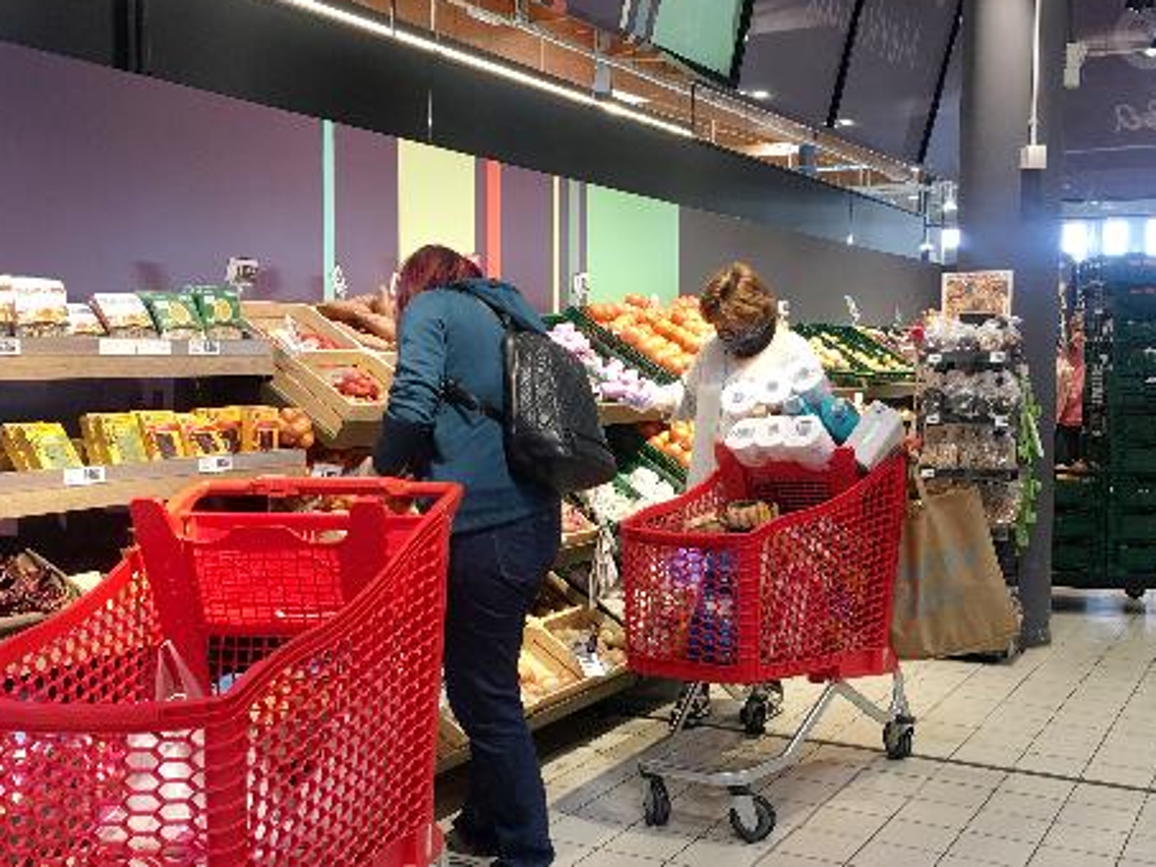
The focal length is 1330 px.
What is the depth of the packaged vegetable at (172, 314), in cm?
369.9
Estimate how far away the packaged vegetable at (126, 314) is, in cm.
351.4
